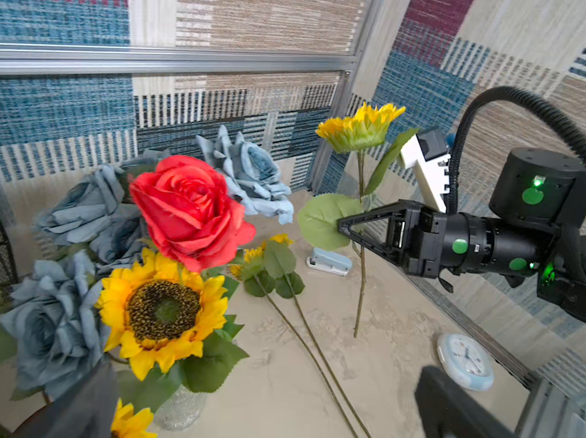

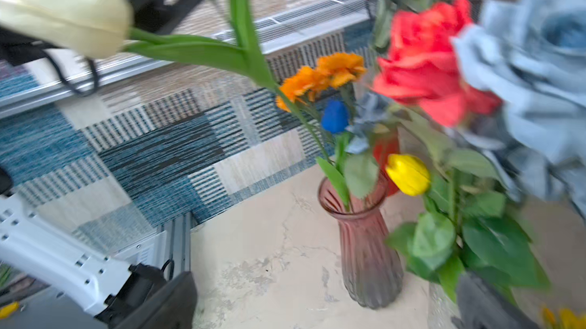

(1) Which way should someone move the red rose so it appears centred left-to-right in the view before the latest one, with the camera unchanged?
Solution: right
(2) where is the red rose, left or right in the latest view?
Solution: right
